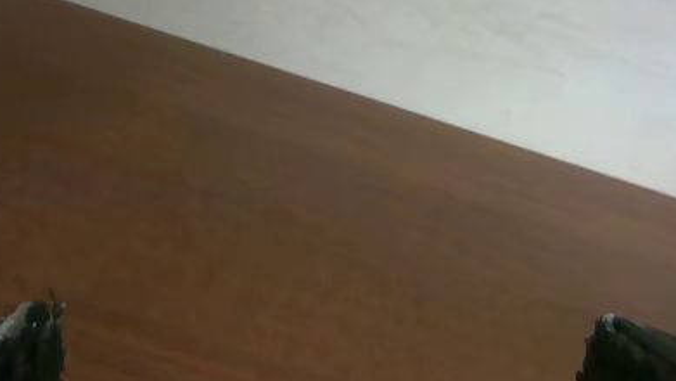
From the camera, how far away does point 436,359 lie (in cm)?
34.3

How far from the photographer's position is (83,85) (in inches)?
19.02

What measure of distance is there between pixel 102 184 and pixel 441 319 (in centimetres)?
24.6

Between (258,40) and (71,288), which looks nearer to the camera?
(71,288)

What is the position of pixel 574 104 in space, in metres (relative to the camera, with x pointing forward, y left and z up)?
(0.595, -0.253, 0.092)

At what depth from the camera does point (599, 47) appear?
0.561m

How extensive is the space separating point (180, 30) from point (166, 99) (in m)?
0.149

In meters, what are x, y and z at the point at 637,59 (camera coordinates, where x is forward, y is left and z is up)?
(0.562, -0.305, 0.133)

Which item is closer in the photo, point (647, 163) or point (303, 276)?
point (303, 276)

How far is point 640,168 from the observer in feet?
2.041

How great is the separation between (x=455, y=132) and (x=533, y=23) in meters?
0.138

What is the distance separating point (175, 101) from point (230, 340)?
0.265 m

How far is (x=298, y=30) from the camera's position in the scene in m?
0.598

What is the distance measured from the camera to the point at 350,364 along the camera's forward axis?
1.059 ft

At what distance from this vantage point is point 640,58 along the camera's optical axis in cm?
56.0

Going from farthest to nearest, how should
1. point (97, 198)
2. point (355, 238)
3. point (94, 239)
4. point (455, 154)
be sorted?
1. point (455, 154)
2. point (355, 238)
3. point (97, 198)
4. point (94, 239)

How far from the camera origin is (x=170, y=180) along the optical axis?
412mm

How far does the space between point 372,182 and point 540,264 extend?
0.493 feet

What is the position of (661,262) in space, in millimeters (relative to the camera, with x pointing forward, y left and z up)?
(506, -288, -63)

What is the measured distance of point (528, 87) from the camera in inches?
23.36

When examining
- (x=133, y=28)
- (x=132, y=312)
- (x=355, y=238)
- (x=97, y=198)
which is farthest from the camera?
(x=133, y=28)

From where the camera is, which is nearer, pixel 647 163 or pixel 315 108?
pixel 315 108

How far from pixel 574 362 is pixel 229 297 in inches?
8.89
